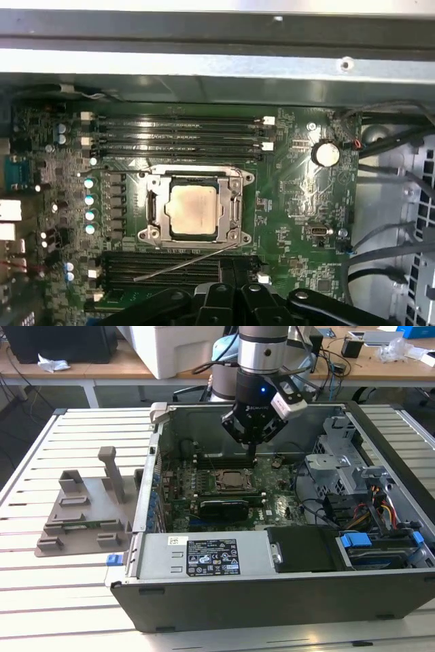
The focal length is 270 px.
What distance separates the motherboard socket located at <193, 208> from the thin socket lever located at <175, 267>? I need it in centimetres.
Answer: 6.2 centimeters
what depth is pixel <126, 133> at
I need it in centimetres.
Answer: 23.6 centimeters
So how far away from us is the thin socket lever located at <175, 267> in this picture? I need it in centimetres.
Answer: 25.0 centimeters
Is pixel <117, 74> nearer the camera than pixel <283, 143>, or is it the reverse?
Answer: pixel <117, 74>
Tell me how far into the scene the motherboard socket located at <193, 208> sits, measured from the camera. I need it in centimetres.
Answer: 23.6 centimeters
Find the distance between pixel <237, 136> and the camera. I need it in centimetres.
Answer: 23.5 centimeters
